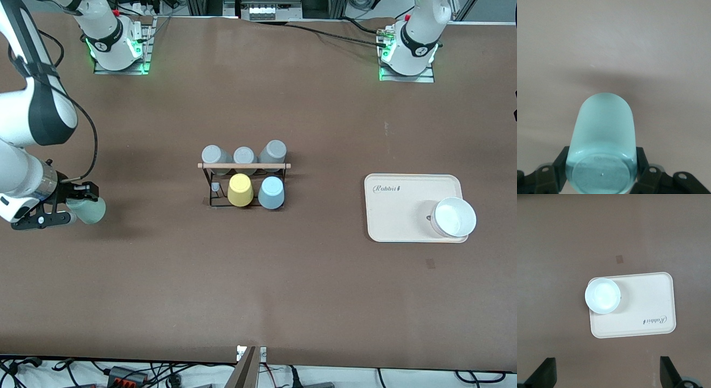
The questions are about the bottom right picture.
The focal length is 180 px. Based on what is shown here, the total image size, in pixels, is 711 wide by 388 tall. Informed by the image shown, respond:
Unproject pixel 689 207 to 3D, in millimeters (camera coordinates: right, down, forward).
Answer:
(277, -305, 631)

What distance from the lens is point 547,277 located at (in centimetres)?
65.6

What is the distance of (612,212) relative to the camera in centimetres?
64.8

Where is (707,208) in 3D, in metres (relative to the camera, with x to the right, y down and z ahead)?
(0.339, -0.299, 0.627)

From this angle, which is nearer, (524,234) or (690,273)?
(690,273)

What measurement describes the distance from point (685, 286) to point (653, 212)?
0.293m

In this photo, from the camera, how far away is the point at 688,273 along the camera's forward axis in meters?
0.626

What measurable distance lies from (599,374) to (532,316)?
0.326 metres

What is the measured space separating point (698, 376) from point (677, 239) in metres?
0.503

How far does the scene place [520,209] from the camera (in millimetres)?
669

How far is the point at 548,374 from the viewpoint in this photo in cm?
13.5

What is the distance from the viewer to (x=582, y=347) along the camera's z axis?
2.104 feet

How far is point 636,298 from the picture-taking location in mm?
634

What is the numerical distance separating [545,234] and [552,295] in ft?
0.744

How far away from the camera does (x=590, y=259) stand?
64.8 cm

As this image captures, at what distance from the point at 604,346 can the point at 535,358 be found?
0.261m

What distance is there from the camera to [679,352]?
2.034 ft

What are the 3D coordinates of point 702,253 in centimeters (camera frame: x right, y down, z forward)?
(32.1, -13.5, 62.4)

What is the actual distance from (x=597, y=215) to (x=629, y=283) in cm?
27.7
